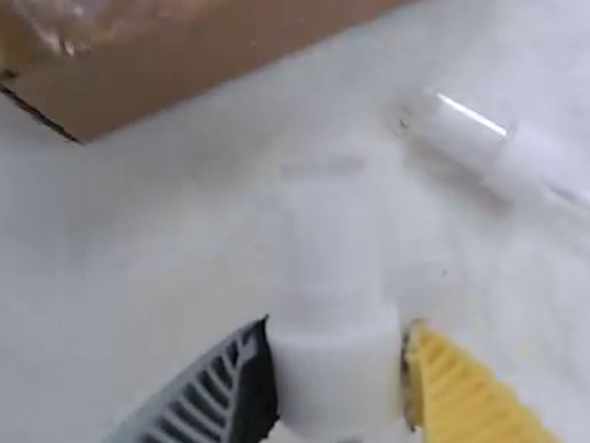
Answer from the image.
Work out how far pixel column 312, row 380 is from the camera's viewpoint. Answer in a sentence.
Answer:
Pixel column 312, row 380 appears at a camera distance of 11.9 cm.
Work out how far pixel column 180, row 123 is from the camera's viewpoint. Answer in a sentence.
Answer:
Pixel column 180, row 123 appears at a camera distance of 21.4 cm.
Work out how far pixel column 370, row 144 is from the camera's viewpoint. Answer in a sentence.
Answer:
Pixel column 370, row 144 appears at a camera distance of 21.1 cm.
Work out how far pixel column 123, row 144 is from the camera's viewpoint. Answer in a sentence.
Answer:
Pixel column 123, row 144 appears at a camera distance of 21.3 cm.
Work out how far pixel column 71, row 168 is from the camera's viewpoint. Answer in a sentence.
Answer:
Pixel column 71, row 168 appears at a camera distance of 21.2 cm.
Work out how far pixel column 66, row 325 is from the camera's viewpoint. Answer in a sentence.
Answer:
Pixel column 66, row 325 appears at a camera distance of 20.3 cm.
